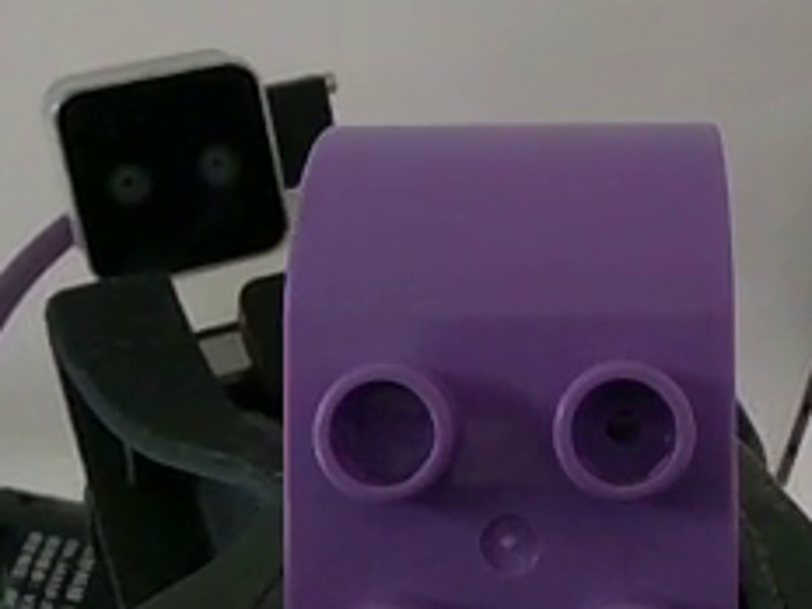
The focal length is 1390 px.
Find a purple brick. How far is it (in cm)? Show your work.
Location: (509, 292)
Edge pixels: (288, 514), (736, 514)
Size in pixels = 736 - 288 = 448 px
Actual size: about 3.1 cm
Distance = focal length * actual size / size in pixels = 1390 * 3.1 / 448 = 9.6 cm
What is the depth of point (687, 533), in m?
0.10
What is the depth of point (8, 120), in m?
0.73
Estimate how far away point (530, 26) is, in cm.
71.0
